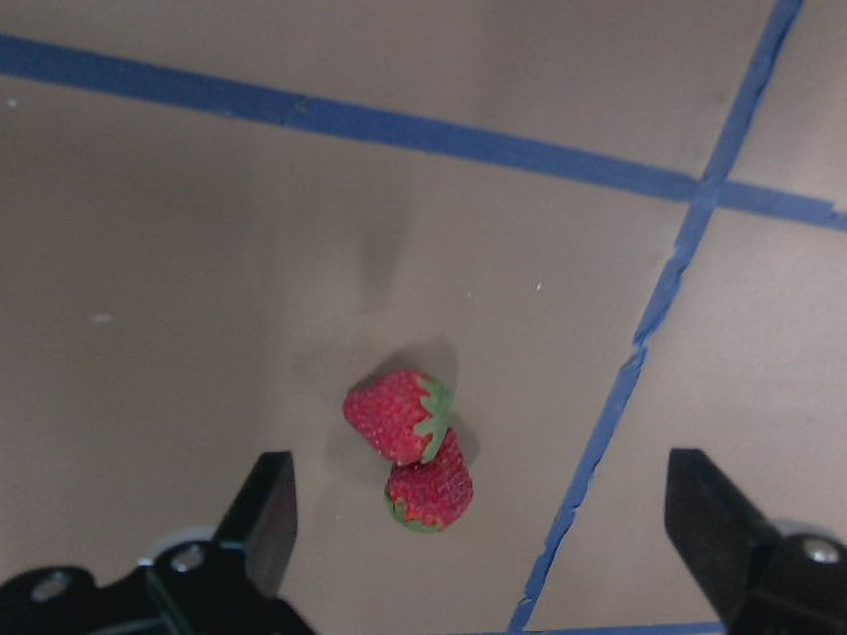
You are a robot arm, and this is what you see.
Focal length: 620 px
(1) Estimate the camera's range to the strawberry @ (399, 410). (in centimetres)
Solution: 19.9 cm
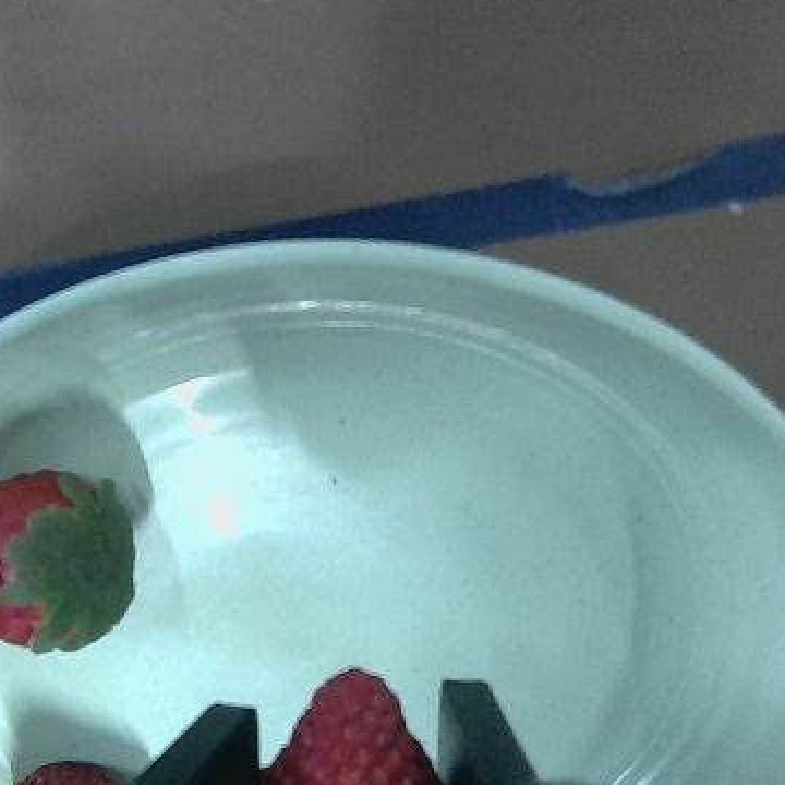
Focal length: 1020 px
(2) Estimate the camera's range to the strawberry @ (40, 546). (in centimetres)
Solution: 16.3 cm
